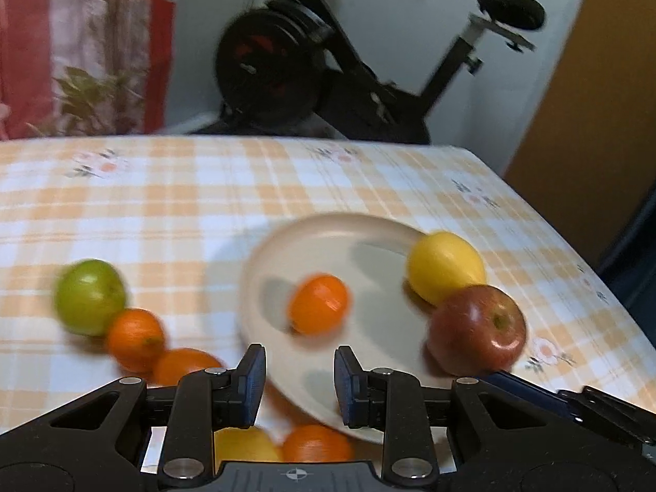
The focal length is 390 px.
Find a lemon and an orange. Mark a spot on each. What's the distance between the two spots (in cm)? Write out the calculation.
Lemon: at (446, 267), depth: about 25.4 cm
Orange: at (319, 304), depth: about 22.4 cm
Difference in the image plane: about 9.3 cm
Depth difference = 25.4 - 22.4 = 3.0 cm
Total distance = sqrt(difference in the image plane^2 + depth difference^2) = sqrt(9.3^2 + 3.0^2) = 9.8 cm
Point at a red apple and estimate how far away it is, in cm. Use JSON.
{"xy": [477, 329], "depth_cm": 20.3}
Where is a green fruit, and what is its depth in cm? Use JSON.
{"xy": [89, 296], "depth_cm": 19.1}
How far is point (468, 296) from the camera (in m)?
0.216
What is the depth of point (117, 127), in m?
0.814
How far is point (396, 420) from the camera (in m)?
0.076
